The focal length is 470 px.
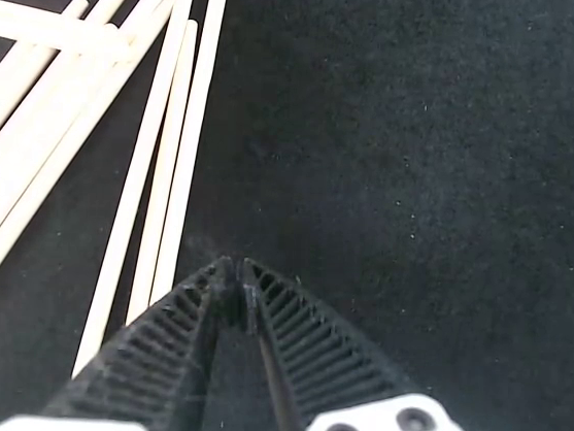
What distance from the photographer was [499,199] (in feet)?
0.539

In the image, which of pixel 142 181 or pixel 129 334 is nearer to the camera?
pixel 129 334

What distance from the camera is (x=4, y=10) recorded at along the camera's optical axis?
0.490 feet

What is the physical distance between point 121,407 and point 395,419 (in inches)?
1.83

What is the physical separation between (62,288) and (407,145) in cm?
12.4

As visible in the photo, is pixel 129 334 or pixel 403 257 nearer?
pixel 129 334

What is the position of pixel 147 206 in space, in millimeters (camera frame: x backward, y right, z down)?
(-153, -46, -3)

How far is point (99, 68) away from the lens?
5.97 inches

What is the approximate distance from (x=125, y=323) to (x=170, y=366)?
0.063 meters

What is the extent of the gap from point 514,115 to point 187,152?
11.6 cm

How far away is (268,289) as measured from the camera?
0.397 ft

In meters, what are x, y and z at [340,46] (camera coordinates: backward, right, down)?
(-0.167, 0.019, -0.060)

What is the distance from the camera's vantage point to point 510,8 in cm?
17.5

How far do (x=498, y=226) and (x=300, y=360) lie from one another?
100 mm

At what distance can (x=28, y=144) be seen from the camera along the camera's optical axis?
146 millimetres

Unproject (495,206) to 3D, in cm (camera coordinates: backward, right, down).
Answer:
(-16.4, 7.1, -0.3)

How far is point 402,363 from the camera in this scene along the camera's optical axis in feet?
0.505

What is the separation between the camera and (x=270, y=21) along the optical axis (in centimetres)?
16.7

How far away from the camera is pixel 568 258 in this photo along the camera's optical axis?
6.43 inches

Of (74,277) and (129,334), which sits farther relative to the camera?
(74,277)
